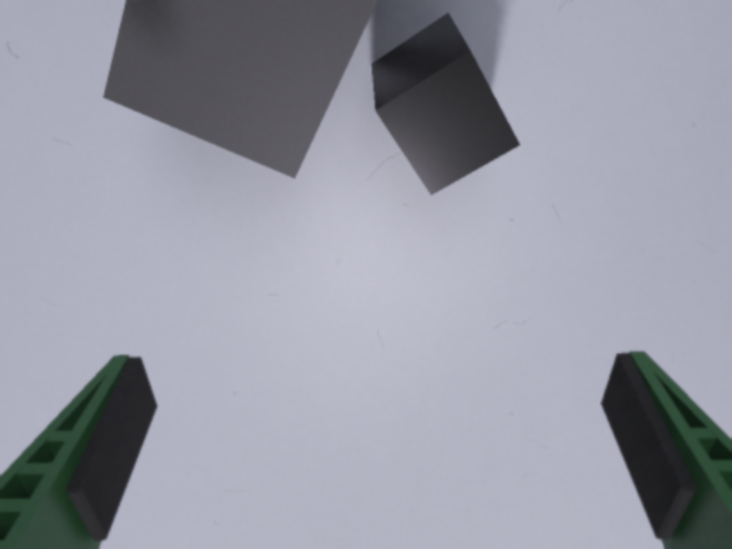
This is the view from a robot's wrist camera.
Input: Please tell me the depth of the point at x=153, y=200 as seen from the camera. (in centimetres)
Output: Roughly 23.6 centimetres
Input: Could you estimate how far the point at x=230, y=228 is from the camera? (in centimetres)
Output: Roughly 24.4 centimetres
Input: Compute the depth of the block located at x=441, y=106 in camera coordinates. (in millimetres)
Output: Roughly 168 millimetres
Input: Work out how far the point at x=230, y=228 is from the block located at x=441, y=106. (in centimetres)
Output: Roughly 11.3 centimetres
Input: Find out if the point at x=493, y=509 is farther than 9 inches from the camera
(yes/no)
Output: Yes
